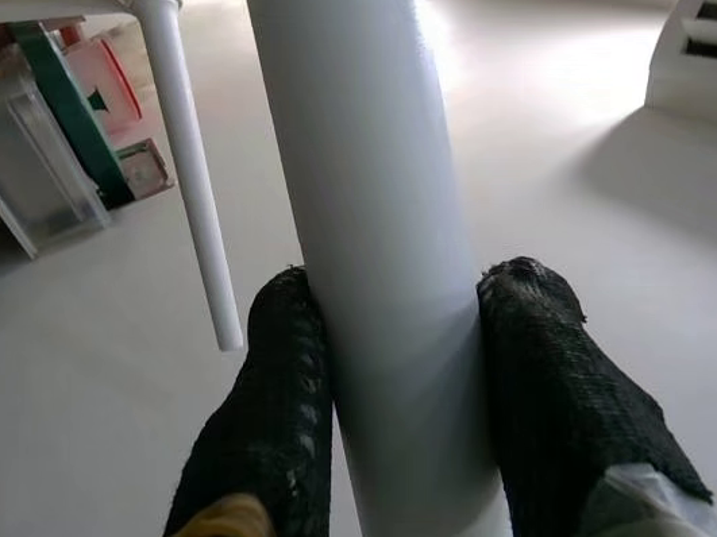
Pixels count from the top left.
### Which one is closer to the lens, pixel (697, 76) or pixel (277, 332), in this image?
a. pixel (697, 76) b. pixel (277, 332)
b

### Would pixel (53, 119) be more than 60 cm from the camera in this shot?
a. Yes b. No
a

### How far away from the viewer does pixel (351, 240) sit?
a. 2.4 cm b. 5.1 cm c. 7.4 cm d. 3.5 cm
c

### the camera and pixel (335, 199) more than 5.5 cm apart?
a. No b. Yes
b

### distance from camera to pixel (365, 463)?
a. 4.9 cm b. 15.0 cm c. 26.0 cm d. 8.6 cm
d

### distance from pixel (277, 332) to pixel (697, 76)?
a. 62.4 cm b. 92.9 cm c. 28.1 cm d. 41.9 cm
b

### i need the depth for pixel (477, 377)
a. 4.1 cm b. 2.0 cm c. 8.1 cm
c

